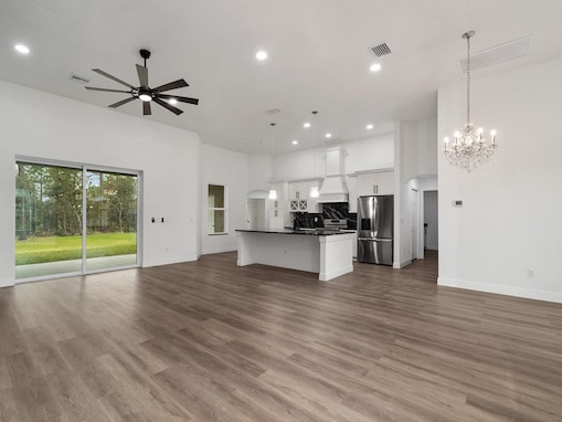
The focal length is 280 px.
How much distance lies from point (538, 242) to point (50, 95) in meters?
8.64

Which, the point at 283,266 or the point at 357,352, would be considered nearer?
the point at 357,352

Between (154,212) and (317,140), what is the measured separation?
5.11 m

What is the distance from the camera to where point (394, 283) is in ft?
17.7

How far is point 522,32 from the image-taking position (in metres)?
3.75

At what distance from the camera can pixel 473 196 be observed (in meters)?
5.03

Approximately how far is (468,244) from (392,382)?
12.5 feet

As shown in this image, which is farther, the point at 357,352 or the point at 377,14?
the point at 377,14

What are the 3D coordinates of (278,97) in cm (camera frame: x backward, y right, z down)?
(-544, -7, -216)

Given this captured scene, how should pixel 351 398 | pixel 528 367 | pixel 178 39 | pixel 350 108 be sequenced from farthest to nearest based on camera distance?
pixel 350 108 → pixel 178 39 → pixel 528 367 → pixel 351 398

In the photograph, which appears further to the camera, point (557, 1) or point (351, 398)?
point (557, 1)

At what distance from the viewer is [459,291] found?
489 centimetres

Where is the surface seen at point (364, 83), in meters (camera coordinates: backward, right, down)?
(-4.96, 1.40, -2.16)

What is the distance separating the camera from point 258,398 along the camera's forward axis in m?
1.90

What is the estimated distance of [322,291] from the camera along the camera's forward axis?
471 cm

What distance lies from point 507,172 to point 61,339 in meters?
6.48

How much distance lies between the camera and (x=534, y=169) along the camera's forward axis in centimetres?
461

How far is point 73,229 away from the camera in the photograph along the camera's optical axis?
5.43m

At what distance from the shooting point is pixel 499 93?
4868 mm

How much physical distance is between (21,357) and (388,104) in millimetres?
6690

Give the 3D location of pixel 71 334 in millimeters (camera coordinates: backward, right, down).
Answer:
(-2770, -2219, 1298)

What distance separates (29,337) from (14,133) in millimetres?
3896

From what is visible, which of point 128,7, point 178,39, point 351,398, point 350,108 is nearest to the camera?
point 351,398
